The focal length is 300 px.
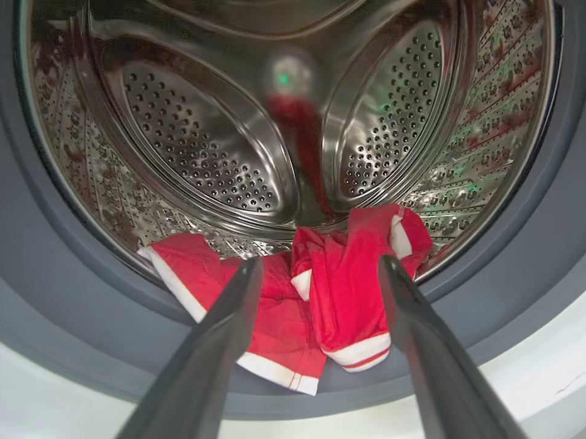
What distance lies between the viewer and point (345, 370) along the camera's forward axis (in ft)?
0.73

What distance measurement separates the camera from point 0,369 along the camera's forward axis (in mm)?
131

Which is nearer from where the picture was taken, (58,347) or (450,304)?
(58,347)

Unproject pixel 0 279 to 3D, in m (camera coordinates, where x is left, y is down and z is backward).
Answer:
(0.120, 0.025, -0.131)

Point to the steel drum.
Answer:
(200, 139)

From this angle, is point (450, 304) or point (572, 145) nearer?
point (572, 145)

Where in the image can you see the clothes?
[341,293]

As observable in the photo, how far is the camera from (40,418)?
0.506 ft

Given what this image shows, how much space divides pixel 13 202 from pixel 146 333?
0.11 m

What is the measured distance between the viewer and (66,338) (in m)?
0.16

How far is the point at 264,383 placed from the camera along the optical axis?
0.22 meters

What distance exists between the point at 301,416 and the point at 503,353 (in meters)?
0.14

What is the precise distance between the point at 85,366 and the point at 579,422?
350 millimetres

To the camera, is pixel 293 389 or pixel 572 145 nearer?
pixel 572 145

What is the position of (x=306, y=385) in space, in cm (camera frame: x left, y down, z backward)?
(-1.0, 11.7, -21.2)

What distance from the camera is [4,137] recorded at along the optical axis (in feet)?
0.44

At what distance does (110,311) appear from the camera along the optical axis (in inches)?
7.63

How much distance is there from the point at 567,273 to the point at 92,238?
29.1 centimetres

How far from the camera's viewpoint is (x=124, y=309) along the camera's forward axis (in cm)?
20.4
